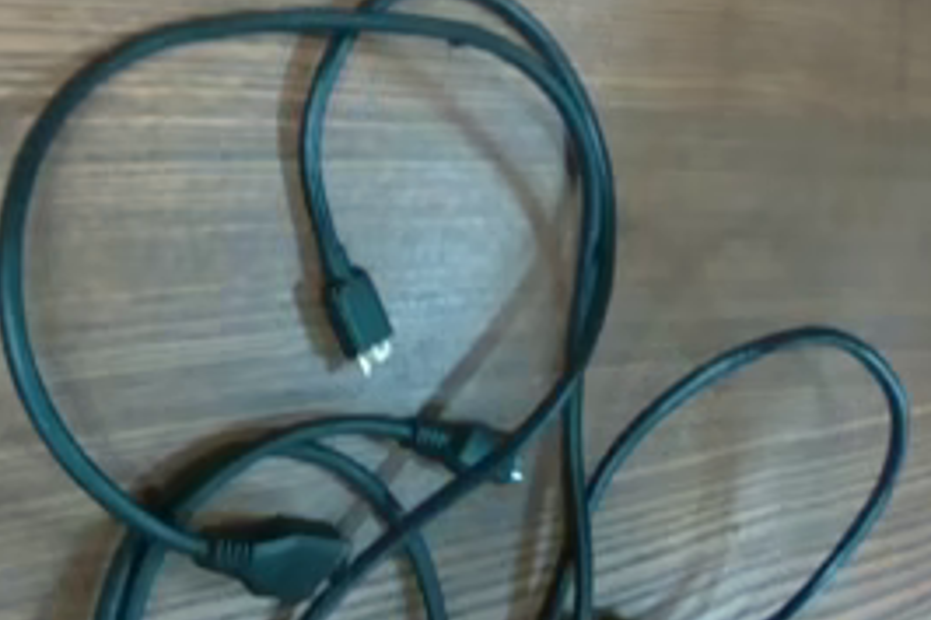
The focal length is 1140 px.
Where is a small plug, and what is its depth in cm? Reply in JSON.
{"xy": [355, 299], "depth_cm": 30.1}
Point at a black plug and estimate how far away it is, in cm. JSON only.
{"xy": [285, 551], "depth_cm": 27.6}
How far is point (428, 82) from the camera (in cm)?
32.2
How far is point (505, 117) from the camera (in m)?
0.338
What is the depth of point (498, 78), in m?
0.336
